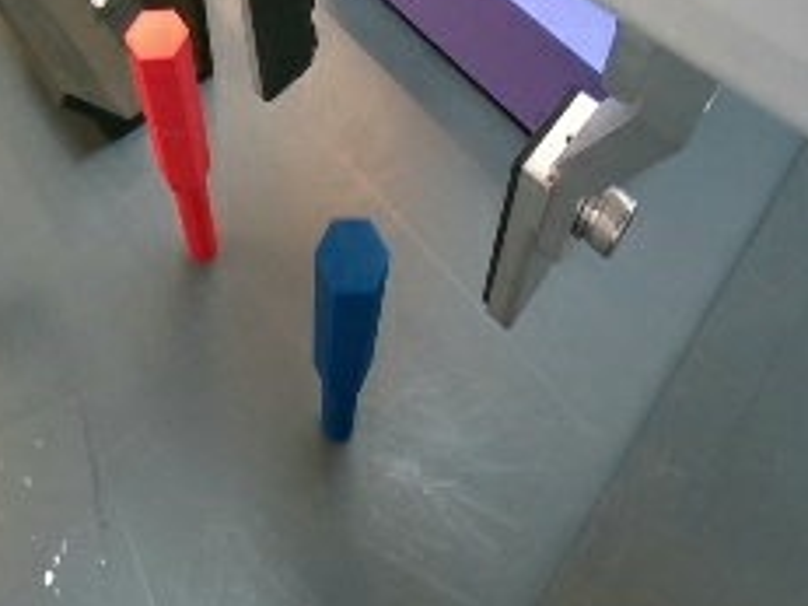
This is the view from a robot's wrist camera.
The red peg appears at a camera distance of 8 in.
